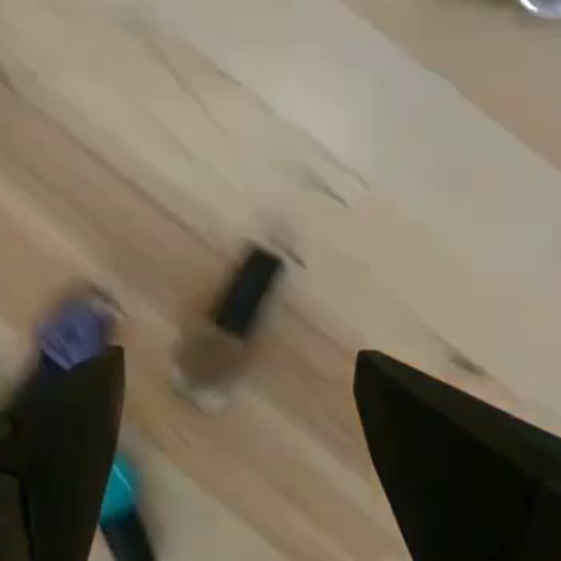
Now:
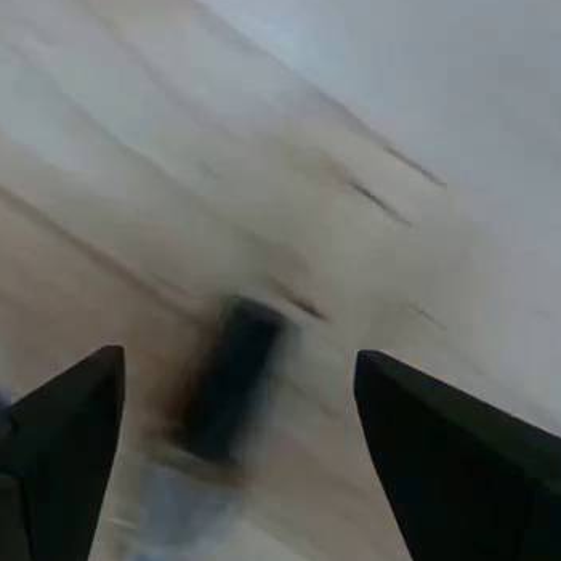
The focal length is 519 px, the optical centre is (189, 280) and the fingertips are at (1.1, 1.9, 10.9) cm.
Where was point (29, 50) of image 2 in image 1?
[147, 102]
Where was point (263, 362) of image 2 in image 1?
[267, 283]
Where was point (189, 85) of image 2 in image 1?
[232, 126]
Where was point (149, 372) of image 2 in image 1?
[192, 286]
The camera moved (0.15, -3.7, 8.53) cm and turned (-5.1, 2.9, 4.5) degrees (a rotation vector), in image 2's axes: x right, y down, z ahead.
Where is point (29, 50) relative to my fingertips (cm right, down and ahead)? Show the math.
Same point in image 1: (147, 102)
Lens distortion: small
Without the rotation = (147, 102) rotated by (5.1, -2.9, -4.5) degrees = (102, 52)
Disparity in x = 102 − 29 = 73 px
Pixels from centre = 102 − 189 = -87 px
Depth = (focal length × move right − pixels from centre × move ahead) / disparity = (519 × 0.15 − (-87) × 8.53) / 73 = (77.85 − (-742.11)) / 73 = 819.96 / 73 = 11.2 cm
Right of the camera = (x − centre x) × depth / focal length = (29 − 189) × 11.2 / 519 = -3.5 cm
Down from the camera = (y − centre y) × depth / focal length = (50 − 280) × 11.2 / 519 = -5.0 cm
Offset = (right, down, depth) − fingertips = (-3.5, -5.0, 11.2) − (1.1, 1.9, 10.9) = (-4.6, -6.9, 0.3) cm
Between the fingers? no
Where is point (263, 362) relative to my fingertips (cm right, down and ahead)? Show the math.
Same point in image 1: (267, 283)
Lens distortion: small
Without the rotation = (267, 283) rotated by (5.1, -2.9, -4.5) degrees = (239, 232)
Disparity in y = 232 − 362 = -130 px
Pixels from centre = 232 − 280 = -48 px
Depth = (focal length × move down − pixels from centre × move ahead) / disparity = (519 × (-3.7) − (-48) × 8.53) / (-130) = (-1920.3 − (-409.44)) / (-130) = -1510.86 / (-130) = 11.6 cm
Right of the camera = (x − centre x) × depth / focal length = (263 − 189) × 11.6 / 519 = 1.7 cm
Down from the camera = (y − centre y) × depth / focal length = (362 − 280) × 11.6 / 519 = 1.8 cm
Offset = (right, down, depth) − fingertips = (1.7, 1.8, 11.6) − (1.1, 1.9, 10.9) = (0.6, -0.1, 0.7) cm
Between the fingers? maybe
